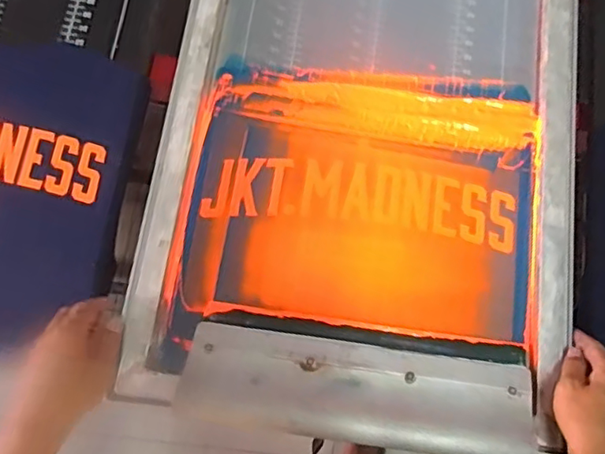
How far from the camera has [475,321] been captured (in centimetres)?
58.8

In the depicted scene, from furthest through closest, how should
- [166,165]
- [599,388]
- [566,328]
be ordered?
[166,165], [566,328], [599,388]

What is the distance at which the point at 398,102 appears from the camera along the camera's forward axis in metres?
0.678

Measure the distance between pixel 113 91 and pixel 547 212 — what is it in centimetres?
52.5

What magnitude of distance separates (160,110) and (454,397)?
467mm

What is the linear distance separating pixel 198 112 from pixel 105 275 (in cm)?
21.8

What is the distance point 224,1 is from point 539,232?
18.39 inches

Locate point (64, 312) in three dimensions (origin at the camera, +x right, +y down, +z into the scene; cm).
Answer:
(-22.1, 8.1, 54.0)

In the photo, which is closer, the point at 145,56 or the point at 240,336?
the point at 240,336

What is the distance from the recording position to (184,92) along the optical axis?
0.670 metres

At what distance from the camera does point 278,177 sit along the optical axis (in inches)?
25.82

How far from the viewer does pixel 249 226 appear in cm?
64.1

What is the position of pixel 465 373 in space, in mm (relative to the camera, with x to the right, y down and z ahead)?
(166, 148, 553)

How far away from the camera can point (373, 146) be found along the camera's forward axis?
2.173ft

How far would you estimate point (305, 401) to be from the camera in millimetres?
536

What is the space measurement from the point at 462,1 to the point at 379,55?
0.427ft

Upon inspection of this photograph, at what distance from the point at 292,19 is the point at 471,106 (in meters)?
0.247

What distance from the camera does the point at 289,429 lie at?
0.525 m

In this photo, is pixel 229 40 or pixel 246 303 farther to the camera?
pixel 229 40

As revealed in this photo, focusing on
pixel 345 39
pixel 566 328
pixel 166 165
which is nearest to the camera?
pixel 566 328

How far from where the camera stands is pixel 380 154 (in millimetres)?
659

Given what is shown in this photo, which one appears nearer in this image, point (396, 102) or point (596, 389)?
point (596, 389)

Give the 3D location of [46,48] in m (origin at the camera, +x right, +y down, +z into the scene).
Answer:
(-0.312, -0.219, 0.730)
